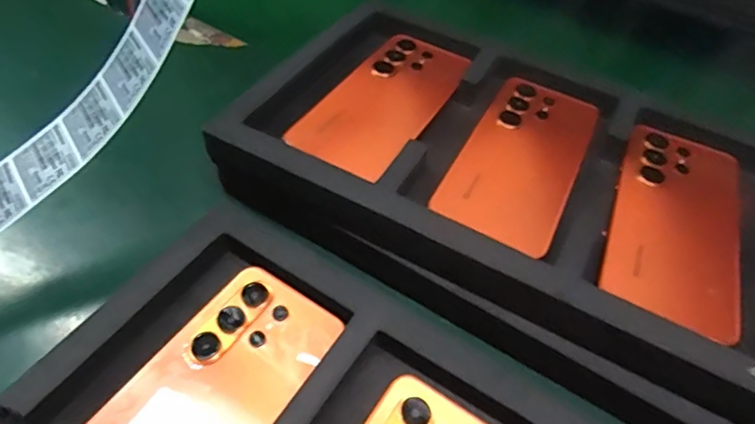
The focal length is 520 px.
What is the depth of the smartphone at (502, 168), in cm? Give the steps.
Edge pixels: (552, 89), (484, 235)
True span across the view ≈ 11.3 cm
Apparent span = √((552 - 484)² + (235 - 89)²) = 161 px
Distance = focal length × true span / apparent span = 520 × 11.3 / 161 = 36.5 cm
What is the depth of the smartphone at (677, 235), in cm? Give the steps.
Edge pixels: (637, 125), (736, 344)
True span across the view ≈ 15.6 cm
Apparent span = √((736 - 637)² + (344 - 125)²) = 240 px
Distance = focal length × true span / apparent span = 520 × 15.6 / 240 = 33.8 cm
